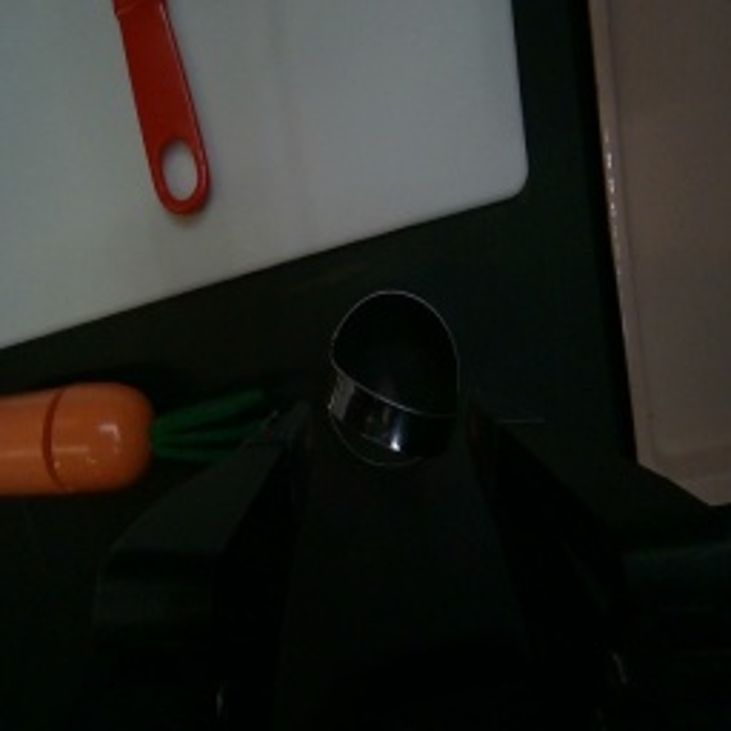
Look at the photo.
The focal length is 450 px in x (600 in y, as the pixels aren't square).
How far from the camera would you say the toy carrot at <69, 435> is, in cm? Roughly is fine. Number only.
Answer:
18
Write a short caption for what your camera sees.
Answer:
Gripper holding a metal ring near a toy carrot
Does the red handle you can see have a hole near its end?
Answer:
Yes, it does.
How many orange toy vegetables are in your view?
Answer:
There is one orange toy vegetable.
